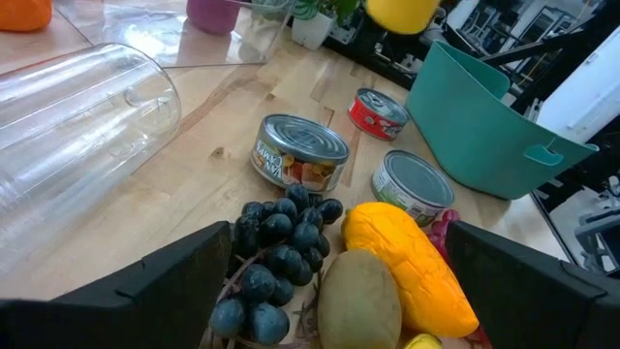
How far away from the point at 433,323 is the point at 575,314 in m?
0.156

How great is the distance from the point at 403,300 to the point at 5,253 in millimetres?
226

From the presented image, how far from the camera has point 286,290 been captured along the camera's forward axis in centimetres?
17.5

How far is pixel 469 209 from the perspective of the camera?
39.9 centimetres

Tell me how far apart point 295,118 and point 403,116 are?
20.4 centimetres

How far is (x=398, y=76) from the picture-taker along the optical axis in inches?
26.70

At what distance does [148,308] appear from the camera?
0.202 feet

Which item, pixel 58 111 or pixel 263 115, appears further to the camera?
pixel 263 115

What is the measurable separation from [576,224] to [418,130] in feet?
5.609

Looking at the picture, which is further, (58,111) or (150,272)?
(58,111)

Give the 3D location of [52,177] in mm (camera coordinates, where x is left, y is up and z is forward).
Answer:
(142, 0, 170)

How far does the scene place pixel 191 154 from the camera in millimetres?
262

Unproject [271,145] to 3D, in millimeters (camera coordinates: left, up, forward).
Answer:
(33, 26, 250)

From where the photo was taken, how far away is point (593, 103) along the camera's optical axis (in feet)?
9.302

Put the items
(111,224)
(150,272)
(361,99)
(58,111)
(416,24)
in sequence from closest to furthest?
1. (150,272)
2. (58,111)
3. (111,224)
4. (416,24)
5. (361,99)

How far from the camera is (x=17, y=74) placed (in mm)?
159

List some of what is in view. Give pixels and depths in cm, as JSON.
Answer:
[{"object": "mango", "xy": [412, 256], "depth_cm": 21.2}]

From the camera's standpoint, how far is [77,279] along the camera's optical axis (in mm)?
160
